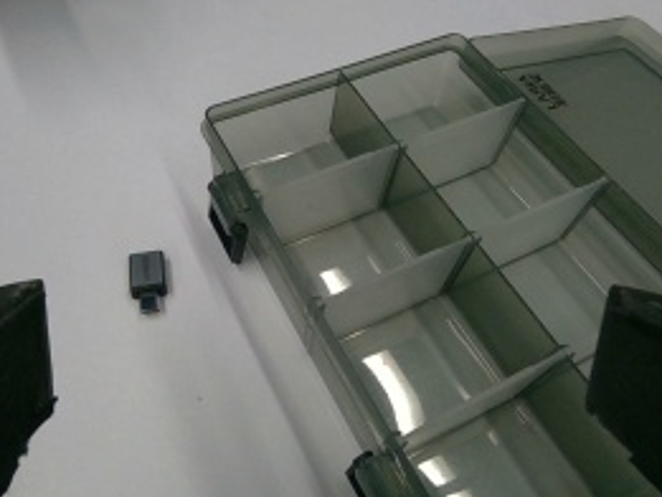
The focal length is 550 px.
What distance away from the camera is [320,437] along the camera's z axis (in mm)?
199

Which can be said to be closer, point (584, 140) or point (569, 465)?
point (569, 465)

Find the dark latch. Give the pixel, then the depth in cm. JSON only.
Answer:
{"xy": [229, 216], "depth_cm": 21.1}

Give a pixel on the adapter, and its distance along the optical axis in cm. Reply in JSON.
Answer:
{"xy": [148, 277], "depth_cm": 21.5}

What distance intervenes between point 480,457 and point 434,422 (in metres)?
0.044

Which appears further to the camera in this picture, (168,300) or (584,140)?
(584,140)

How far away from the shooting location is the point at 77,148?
258 millimetres

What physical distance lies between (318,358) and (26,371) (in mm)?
141

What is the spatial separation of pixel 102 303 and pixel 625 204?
0.208 metres

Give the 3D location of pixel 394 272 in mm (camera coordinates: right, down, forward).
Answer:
(21, 8, 191)

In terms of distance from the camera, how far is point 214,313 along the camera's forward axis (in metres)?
0.220

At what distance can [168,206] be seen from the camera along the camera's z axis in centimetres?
24.6

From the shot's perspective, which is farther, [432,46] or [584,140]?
[584,140]

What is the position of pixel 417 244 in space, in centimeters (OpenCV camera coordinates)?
(3.6, -0.2, 24.1)

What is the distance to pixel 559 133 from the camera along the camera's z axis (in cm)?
23.9

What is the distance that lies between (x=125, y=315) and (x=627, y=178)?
24.0 centimetres

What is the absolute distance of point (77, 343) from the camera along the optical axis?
20.5 cm

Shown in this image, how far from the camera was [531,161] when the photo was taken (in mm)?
265

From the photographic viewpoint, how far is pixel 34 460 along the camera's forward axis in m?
0.180
